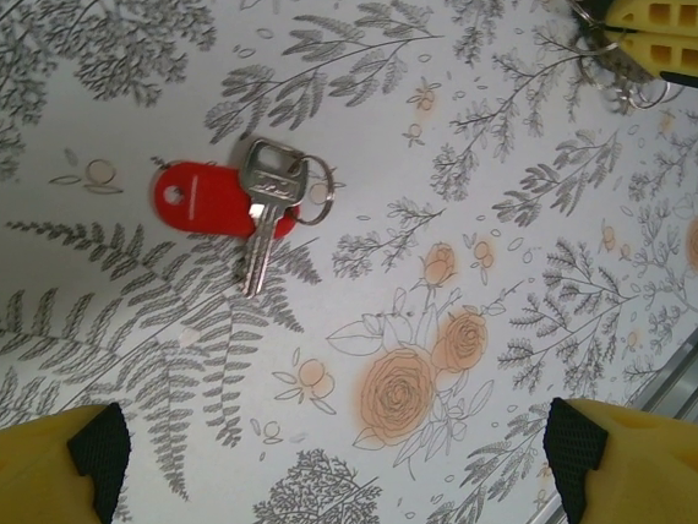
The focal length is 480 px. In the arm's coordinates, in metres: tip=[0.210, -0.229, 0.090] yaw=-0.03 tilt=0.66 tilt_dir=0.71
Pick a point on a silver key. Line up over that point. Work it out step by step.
Silver key: pixel (277, 190)
Where the gripper would land: (221, 348)
Offset right in the image ≈ 0.018 m
Offset up in the image ≈ 0.054 m
Image right, in the arm's axes = (cos(yaw), sin(yaw)) = (cos(-0.03), sin(-0.03)) = (1.000, -0.030)
Image up, in the arm's axes = (-sin(yaw), cos(yaw)) = (0.030, 1.000)
Move = offset right × image right + offset up × image up = 0.018 × (1.000, -0.030) + 0.054 × (0.030, 1.000) = (0.020, 0.053) m
Goal = tip + move = (0.210, -0.229) + (0.020, 0.053) = (0.230, -0.176) m
Length of the move = √(0.020² + 0.053²) = 0.057 m
Lined up before moving (within 0.02 m)? 0.057 ≥ 0.02, so no
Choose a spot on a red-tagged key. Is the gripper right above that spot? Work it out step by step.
Red-tagged key: pixel (200, 198)
Where the gripper would land: (221, 348)
Offset right in the image ≈ -0.007 m
Offset up in the image ≈ 0.050 m
Image right, in the arm's axes = (cos(yaw), sin(yaw)) = (cos(-0.03), sin(-0.03)) = (1.000, -0.030)
Image up, in the arm's axes = (-sin(yaw), cos(yaw)) = (0.030, 1.000)
Move = offset right × image right + offset up × image up = -0.007 × (1.000, -0.030) + 0.050 × (0.030, 1.000) = (-0.005, 0.050) m
Goal = tip + move = (0.210, -0.229) + (-0.005, 0.050) = (0.205, -0.179) m
Length of the move = √((-0.005)² + 0.050²) = 0.050 m
Lined up (within 0.02 m)? 0.050 ≥ 0.02, so no
